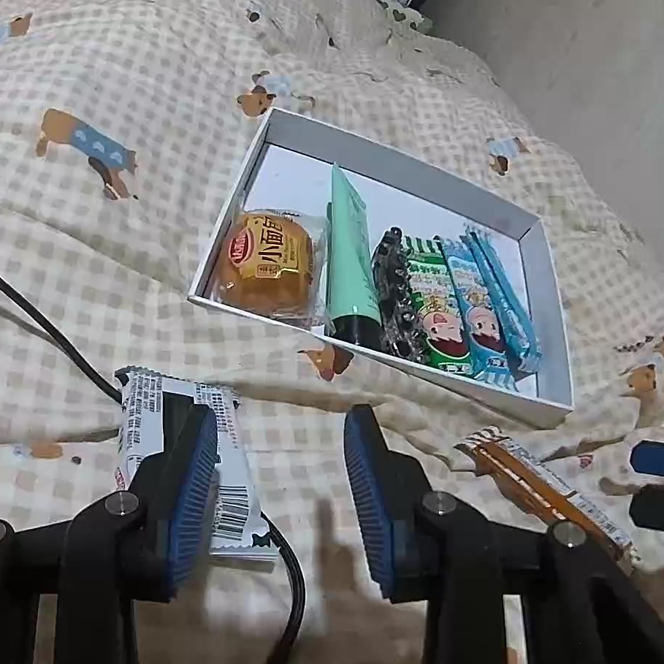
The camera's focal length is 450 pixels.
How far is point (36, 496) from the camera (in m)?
0.124
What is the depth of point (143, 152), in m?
0.279
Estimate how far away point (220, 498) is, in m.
0.141
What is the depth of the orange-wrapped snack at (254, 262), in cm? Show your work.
Real size ≈ 5.7 cm
Edges: (217, 259), (315, 269)
Size in the image = √((315 − 217)² + (269 − 259)²) = 99 px
Depth = focal length × real size / size in the image = 450 × 5.7 / 99 = 25.9 cm
